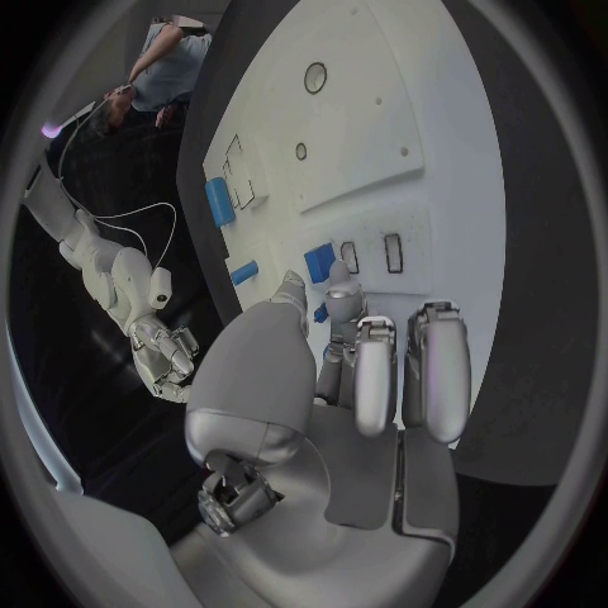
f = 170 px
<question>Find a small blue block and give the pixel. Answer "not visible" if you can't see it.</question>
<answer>(318, 262)</answer>
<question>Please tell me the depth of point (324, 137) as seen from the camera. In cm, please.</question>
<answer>10.9</answer>
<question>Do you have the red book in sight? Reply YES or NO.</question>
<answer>NO</answer>
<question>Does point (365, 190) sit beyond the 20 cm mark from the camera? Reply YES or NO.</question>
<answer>NO</answer>
